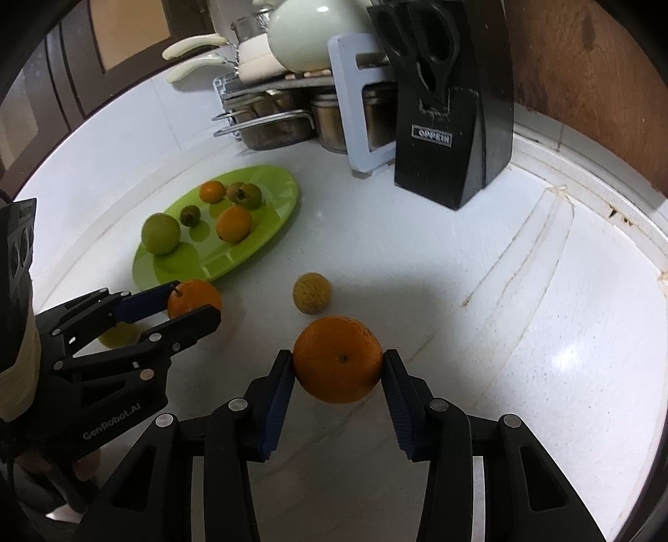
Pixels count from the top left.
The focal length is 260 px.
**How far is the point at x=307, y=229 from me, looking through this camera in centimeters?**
around 24 cm

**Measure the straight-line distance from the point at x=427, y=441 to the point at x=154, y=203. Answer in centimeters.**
around 55 cm

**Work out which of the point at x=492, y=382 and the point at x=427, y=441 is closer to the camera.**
the point at x=427, y=441

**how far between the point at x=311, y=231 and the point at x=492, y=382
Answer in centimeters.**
around 19 cm

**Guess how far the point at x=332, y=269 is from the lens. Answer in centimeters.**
around 20 cm

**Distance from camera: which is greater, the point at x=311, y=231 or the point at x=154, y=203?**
the point at x=154, y=203

